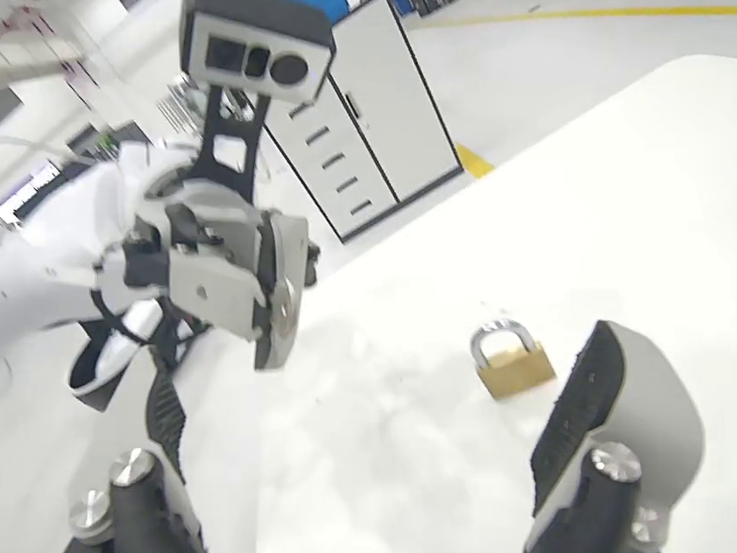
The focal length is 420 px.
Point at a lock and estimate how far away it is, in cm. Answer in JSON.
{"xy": [511, 367], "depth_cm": 26.9}
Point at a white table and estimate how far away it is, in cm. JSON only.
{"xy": [697, 232], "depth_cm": 28.3}
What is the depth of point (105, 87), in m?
5.886
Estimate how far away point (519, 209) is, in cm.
41.8
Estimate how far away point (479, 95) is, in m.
2.969
